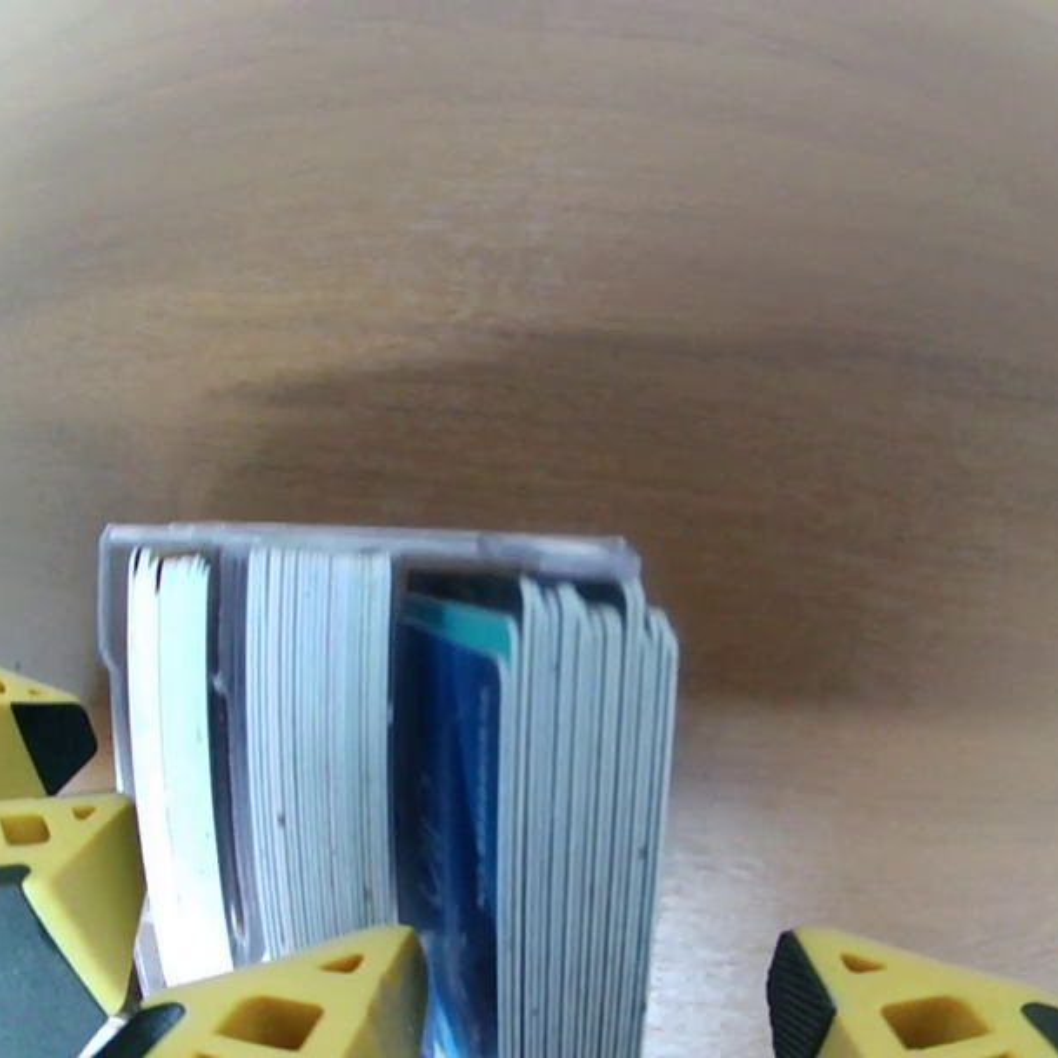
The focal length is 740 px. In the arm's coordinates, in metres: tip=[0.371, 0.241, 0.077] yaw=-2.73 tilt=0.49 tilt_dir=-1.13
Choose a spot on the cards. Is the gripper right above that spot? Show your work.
Cards: pixel (576, 768)
Where the gripper would land: (644, 939)
Offset right in the picture ~ -0.007 m
Offset up in the picture ~ 0.028 m
Picture right, in the arm's axes = (cos(yaw), sin(yaw)) = (cos(-2.73), sin(-2.73)) = (-0.916, -0.400)
Picture up, in the arm's axes = (-sin(yaw), cos(yaw)) = (0.400, -0.916)
Move = offset right * picture right + offset up * picture up = -0.007 * (-0.916, -0.400) + 0.028 * (0.400, -0.916) = (0.018, -0.023) m
Goal = tip + move = (0.371, 0.241) + (0.018, -0.023) = (0.389, 0.218) m
Distance to move = sqrt(0.018**2 + (-0.023)**2) = 0.029 m
Lined up (within 0.02 m)? 0.029 >= 0.02, so no
